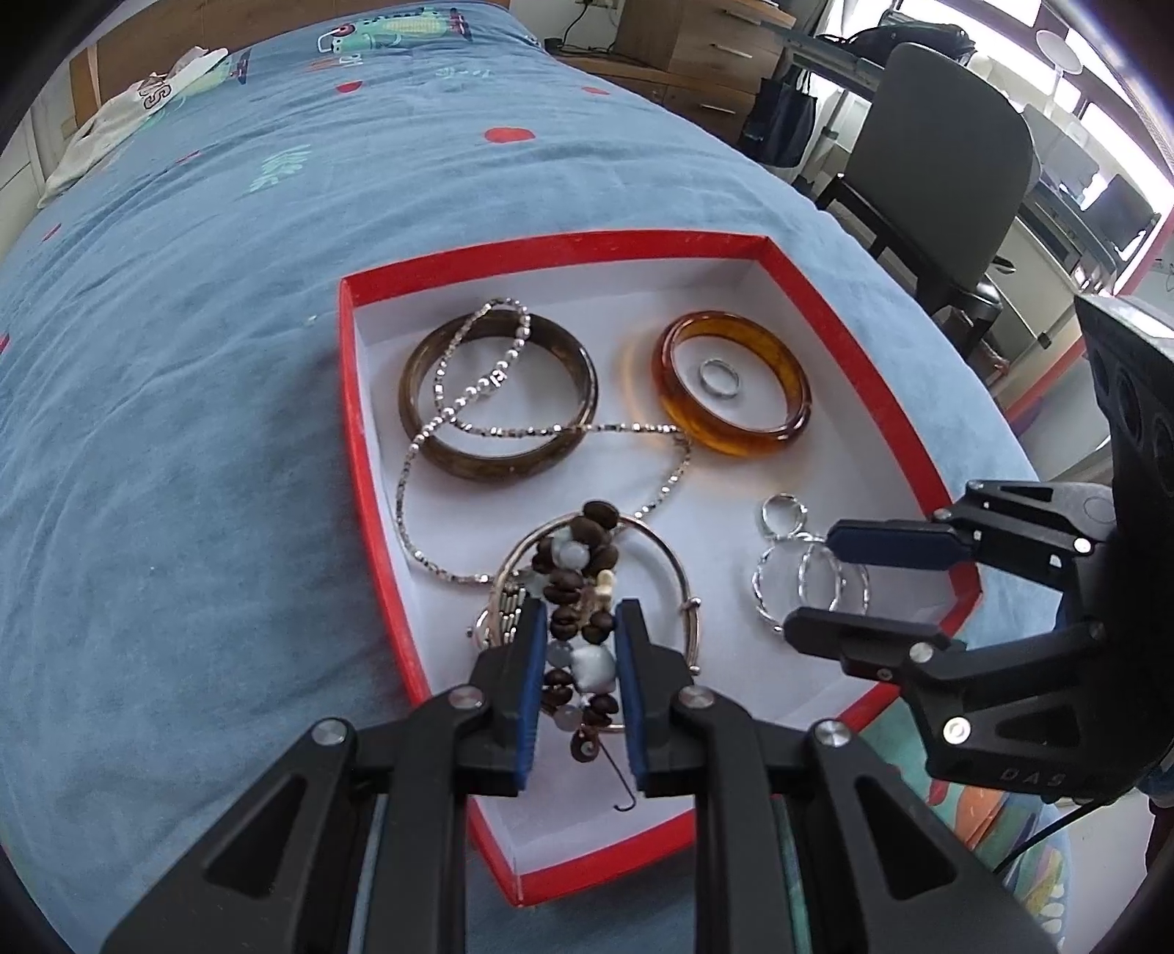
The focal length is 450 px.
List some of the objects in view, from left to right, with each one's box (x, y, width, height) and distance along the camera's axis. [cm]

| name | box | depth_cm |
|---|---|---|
| red and white box | [340, 230, 640, 675] | 18.1 |
| amber bangle | [398, 310, 201, 173] | 17.5 |
| silver bangle | [474, 512, 227, 163] | 12.6 |
| amber bangle | [652, 311, 160, 145] | 16.7 |
| silver ring | [698, 357, 43, 43] | 18.9 |

